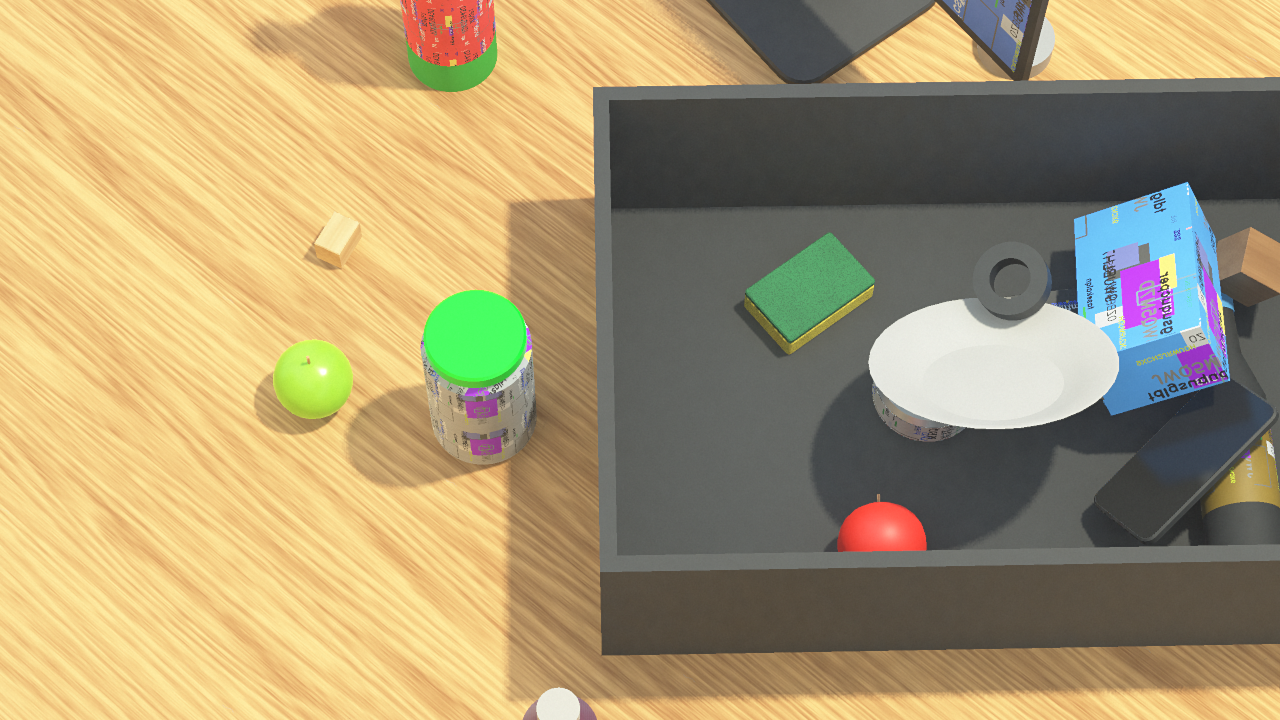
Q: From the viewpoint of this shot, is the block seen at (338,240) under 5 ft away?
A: no
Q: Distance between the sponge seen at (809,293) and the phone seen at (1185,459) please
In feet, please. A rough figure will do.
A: 1
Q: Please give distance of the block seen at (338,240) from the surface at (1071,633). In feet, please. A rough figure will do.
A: 2
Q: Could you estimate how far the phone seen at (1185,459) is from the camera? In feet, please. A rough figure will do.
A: 6
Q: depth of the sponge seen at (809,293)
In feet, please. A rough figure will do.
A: 7
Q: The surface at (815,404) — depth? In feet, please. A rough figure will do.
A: 7
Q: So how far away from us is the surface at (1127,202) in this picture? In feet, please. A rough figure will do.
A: 7
